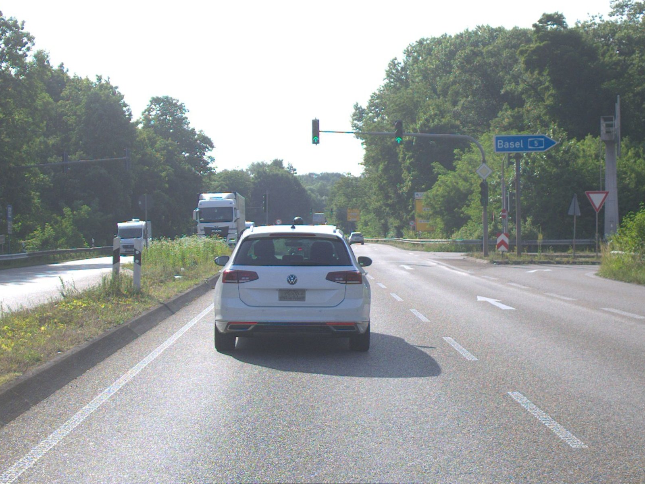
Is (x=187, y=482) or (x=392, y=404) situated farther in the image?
(x=392, y=404)

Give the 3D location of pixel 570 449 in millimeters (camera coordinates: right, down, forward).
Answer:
(1681, 1397, 9378)

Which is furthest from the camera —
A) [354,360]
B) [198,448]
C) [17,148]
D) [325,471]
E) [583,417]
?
[17,148]

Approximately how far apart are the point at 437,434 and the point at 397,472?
5.00ft

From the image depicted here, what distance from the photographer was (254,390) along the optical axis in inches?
496

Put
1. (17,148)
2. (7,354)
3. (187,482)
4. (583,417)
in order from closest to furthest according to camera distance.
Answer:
(187,482) → (583,417) → (7,354) → (17,148)

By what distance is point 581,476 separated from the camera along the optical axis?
8436 mm

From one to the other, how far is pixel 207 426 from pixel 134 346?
645 cm

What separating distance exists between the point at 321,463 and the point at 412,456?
2.14ft

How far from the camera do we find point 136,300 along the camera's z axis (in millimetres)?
22432

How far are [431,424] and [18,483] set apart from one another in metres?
3.59

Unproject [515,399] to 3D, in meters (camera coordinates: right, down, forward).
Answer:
(1.67, 1.35, 11.95)

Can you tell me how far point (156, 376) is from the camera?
44.7 ft

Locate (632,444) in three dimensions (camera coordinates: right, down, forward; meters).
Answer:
(2.17, 1.40, 9.67)

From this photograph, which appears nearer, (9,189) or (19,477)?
(19,477)

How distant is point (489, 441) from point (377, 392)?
2.76 meters

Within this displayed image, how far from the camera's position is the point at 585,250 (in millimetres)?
75432

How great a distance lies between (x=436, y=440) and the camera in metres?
9.68

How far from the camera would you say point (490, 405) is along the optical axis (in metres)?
11.7

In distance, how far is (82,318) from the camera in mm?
17697

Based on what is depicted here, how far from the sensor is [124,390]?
12.4 meters

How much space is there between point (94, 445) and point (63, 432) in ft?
1.99
